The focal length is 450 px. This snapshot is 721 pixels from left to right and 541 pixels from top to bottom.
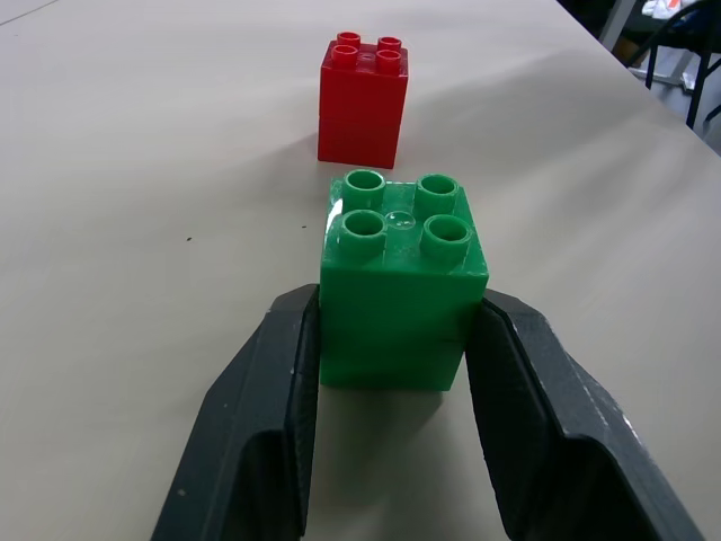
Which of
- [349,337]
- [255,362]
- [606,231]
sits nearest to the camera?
[255,362]

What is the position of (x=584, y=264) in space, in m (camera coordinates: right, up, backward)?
(0.071, 0.003, -0.141)

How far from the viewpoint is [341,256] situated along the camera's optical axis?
8.7 cm

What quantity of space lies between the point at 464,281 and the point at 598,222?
100mm

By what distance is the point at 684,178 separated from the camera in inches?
7.33

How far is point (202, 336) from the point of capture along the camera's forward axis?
105 millimetres

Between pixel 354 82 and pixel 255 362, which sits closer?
pixel 255 362

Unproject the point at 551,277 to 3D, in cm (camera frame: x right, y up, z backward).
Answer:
(5.7, -0.2, -13.3)

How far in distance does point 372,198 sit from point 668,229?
0.407 ft

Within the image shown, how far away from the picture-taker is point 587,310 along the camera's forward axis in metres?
0.122

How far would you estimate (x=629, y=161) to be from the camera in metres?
0.193

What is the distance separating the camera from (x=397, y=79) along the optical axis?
15.5cm

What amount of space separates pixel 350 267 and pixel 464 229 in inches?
0.94

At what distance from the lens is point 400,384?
0.101m

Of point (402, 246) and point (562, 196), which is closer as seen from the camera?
point (402, 246)

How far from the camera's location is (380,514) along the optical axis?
0.276 feet

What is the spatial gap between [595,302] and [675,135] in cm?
14.7

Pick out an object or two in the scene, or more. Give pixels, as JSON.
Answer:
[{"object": "table", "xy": [203, 147]}]
